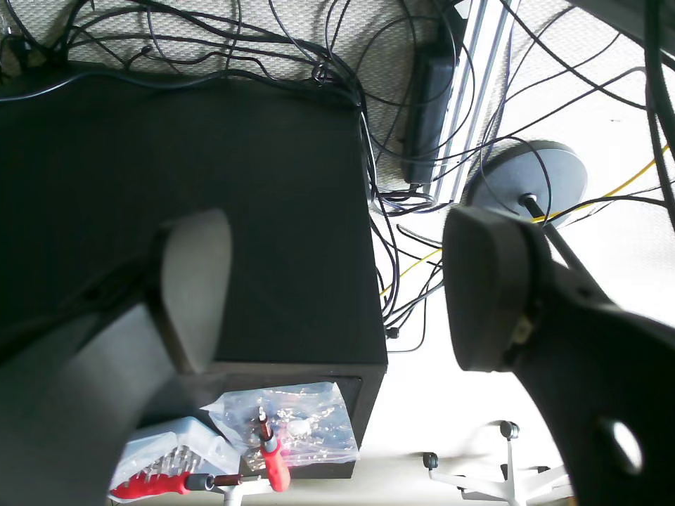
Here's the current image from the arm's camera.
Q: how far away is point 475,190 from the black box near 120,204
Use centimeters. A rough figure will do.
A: Just about 53 centimeters.
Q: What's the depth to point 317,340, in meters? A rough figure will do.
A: That's 0.23 meters.
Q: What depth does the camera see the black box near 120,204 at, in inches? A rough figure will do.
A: About 12 inches.
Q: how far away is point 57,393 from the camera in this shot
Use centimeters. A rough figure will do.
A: That's 6 centimeters.
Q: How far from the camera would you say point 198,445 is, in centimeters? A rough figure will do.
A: It's about 26 centimeters away.
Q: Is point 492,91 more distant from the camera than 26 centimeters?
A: Yes.
